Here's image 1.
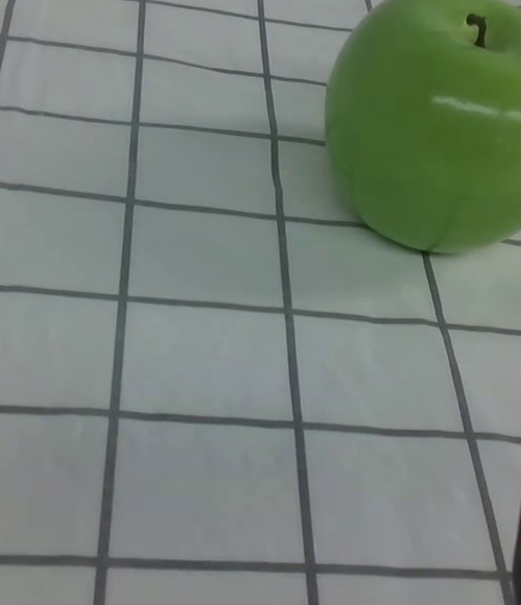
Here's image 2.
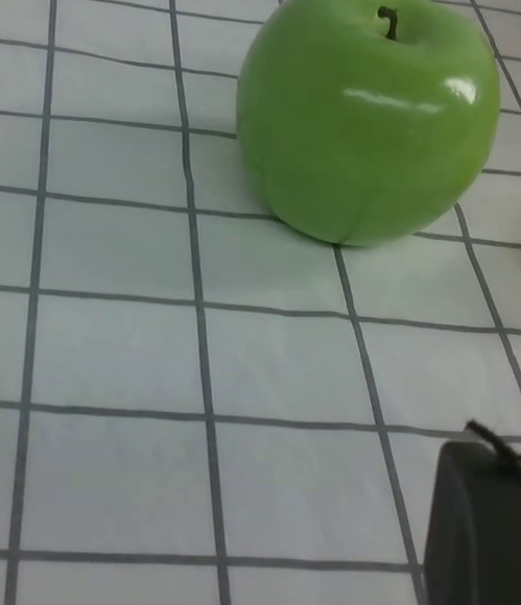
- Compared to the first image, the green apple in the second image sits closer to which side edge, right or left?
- left
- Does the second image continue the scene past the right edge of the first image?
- yes
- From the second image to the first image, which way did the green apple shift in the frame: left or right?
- right
